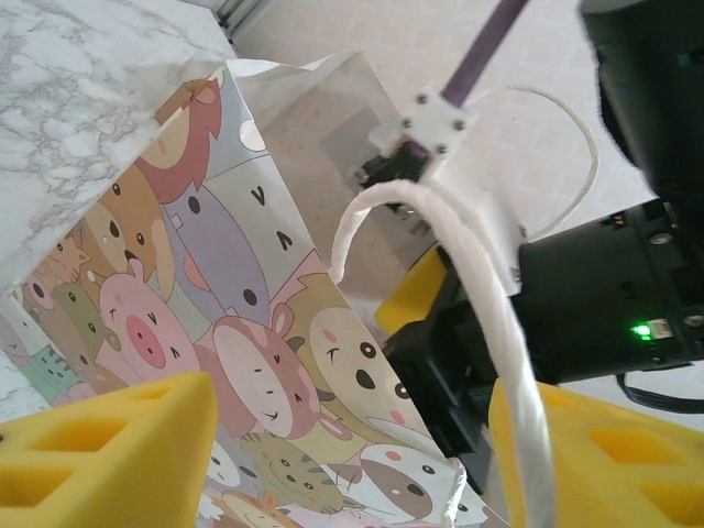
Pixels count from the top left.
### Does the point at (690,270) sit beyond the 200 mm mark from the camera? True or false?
false

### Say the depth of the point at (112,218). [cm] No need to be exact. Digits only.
17

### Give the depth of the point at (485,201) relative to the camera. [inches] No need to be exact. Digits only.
6

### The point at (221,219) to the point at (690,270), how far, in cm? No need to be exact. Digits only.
15

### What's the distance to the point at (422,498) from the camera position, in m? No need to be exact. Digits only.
0.16

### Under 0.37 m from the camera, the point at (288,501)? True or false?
true

